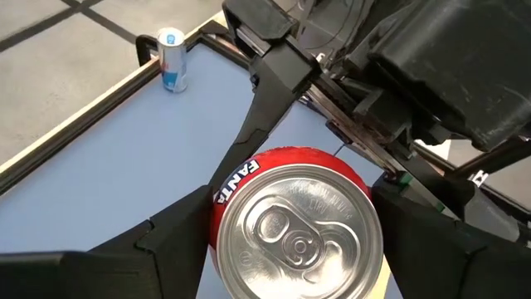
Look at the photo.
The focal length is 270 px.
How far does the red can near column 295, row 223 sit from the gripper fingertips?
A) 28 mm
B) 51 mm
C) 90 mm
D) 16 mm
D
